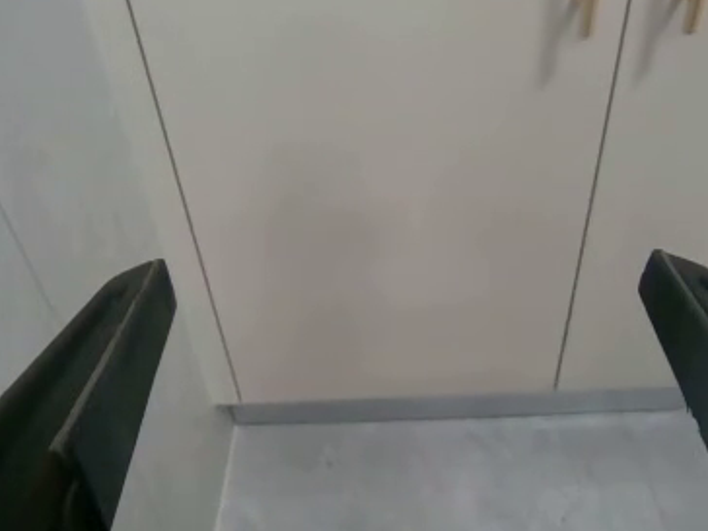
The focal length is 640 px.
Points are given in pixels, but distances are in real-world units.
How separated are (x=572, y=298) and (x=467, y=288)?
0.117 meters

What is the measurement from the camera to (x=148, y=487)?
554 mm

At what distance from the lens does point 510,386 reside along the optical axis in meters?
0.744

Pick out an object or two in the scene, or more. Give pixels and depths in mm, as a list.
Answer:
- cabinet doors [386, 142]: 552 mm

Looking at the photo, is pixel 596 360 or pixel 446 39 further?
pixel 596 360

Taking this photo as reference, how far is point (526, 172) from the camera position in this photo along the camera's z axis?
574 millimetres

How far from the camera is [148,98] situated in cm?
51.9

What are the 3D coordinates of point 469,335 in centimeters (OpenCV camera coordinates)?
(12.7, 7.7, 69.1)

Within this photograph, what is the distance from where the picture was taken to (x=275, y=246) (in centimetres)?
61.0

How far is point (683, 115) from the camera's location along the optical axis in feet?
1.807

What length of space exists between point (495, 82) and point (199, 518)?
21.27 inches

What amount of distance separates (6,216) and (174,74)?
0.641 feet

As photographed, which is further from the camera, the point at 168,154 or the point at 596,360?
the point at 596,360

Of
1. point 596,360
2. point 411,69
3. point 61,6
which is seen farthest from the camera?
point 596,360

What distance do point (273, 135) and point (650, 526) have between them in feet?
2.014

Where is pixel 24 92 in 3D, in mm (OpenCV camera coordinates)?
(-202, -106, 395)

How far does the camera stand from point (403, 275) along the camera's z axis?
25.11 inches

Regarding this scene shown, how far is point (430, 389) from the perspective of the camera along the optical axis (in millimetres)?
740
